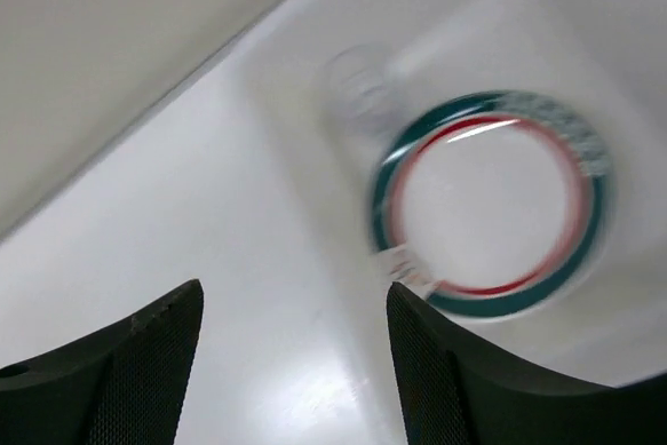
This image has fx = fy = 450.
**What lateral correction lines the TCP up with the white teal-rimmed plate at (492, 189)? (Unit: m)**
0.167 to the right

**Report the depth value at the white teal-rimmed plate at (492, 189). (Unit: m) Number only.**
0.401

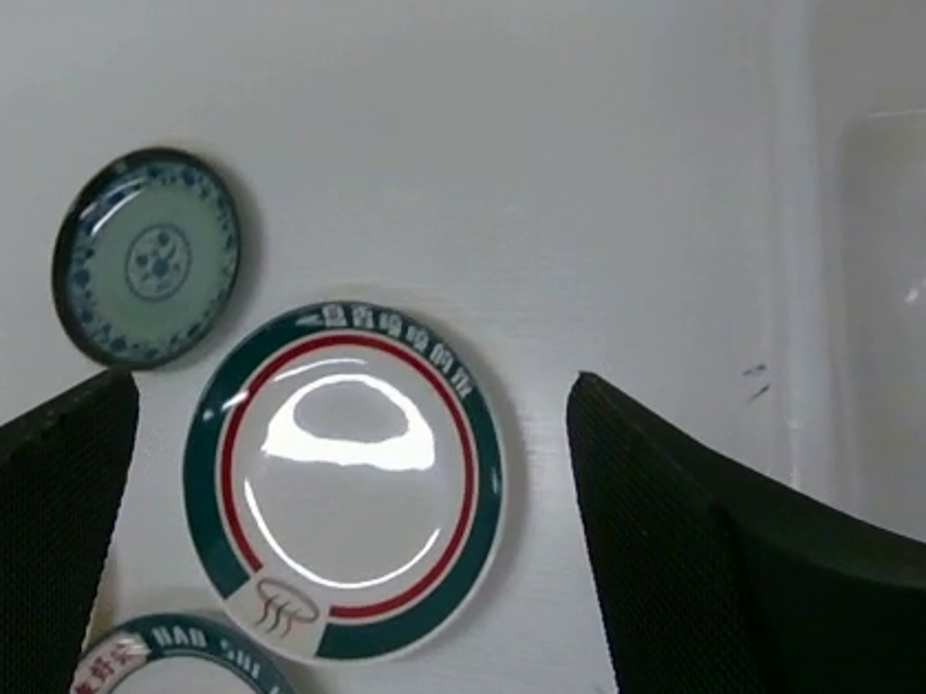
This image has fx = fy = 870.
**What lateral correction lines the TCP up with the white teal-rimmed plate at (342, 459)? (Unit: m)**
0.019 to the left

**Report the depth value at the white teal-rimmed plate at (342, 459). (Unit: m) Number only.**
0.497

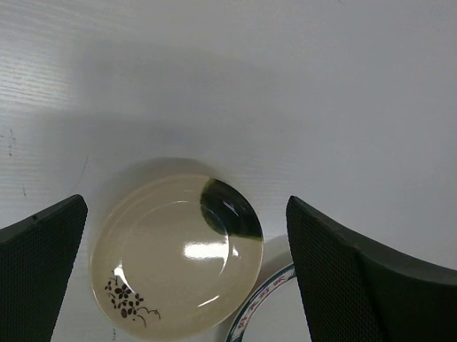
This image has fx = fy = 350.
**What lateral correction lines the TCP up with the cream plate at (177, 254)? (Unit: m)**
0.012 to the left

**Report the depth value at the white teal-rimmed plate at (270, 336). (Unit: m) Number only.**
0.354

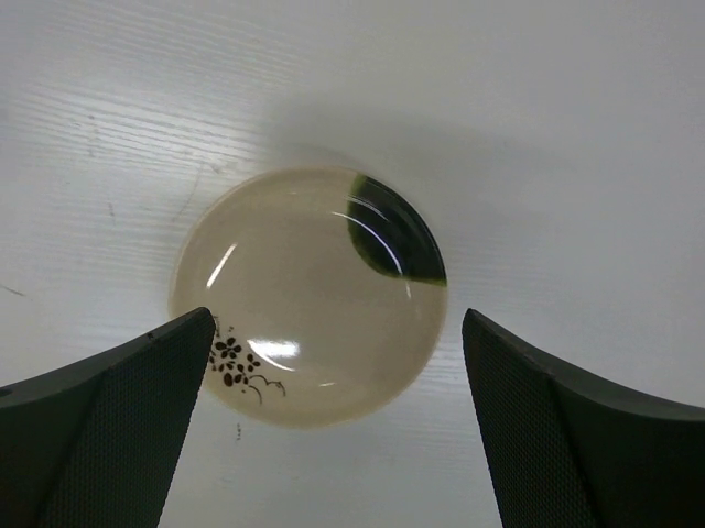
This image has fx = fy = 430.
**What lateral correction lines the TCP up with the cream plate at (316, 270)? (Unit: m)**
0.014 to the left

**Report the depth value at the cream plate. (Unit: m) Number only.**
0.241

